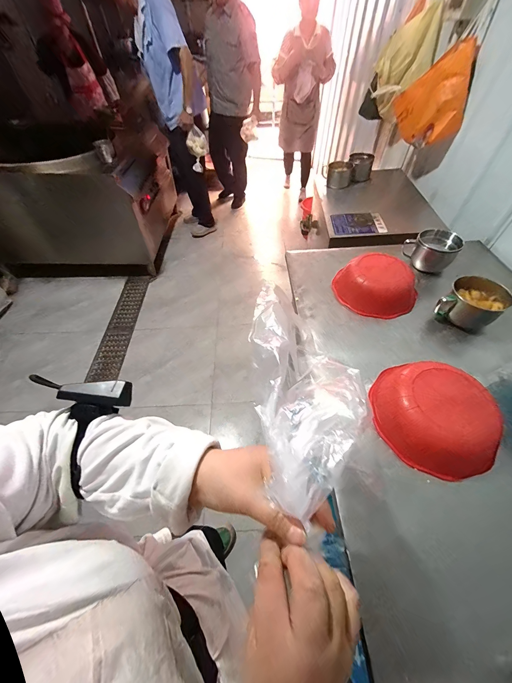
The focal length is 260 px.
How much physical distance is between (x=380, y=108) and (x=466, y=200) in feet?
2.737

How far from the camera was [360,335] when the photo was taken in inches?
30.07

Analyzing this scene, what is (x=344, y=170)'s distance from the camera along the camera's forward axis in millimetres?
1374

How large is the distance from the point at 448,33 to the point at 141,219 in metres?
2.006

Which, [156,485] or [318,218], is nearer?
[156,485]

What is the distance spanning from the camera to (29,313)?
6.568 ft

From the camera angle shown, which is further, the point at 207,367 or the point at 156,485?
the point at 207,367

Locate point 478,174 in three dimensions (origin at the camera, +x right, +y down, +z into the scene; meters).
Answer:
(0.961, -0.721, 1.105)

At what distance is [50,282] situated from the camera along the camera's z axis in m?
2.169

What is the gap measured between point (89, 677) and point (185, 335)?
1735mm

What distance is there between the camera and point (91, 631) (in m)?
0.177

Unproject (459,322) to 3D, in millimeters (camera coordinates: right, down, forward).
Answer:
(608, -56, 764)

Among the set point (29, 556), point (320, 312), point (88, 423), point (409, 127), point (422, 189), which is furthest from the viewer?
point (422, 189)

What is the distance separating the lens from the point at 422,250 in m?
0.926

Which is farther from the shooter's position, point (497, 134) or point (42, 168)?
point (42, 168)

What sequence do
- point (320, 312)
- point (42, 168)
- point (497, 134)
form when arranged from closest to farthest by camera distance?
point (320, 312)
point (497, 134)
point (42, 168)

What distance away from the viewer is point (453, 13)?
3.561 ft

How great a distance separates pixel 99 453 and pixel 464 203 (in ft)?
5.373

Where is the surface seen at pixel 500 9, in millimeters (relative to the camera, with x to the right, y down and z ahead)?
(905, -1227, 946)

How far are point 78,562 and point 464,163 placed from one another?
1.767 metres

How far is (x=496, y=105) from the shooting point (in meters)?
1.002

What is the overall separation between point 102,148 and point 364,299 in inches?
82.24

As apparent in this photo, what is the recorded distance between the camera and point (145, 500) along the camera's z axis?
0.767ft
